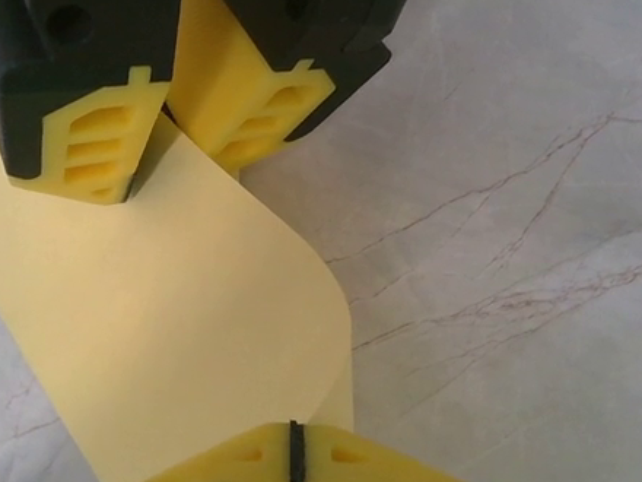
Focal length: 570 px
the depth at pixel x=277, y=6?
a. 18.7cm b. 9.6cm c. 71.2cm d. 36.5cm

b.

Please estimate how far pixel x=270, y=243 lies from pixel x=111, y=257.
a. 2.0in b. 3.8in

a.

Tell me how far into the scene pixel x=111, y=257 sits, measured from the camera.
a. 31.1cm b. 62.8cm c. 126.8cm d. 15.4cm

d.

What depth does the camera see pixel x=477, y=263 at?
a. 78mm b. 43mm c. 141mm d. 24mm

c.

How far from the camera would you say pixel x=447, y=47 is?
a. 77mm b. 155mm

b.

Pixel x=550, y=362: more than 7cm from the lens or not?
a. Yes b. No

a.

